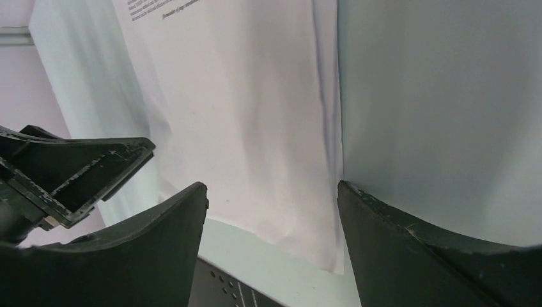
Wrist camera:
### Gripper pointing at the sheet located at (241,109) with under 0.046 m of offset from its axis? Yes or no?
Yes.

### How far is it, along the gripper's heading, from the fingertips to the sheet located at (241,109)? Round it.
Approx. 0.06 m.

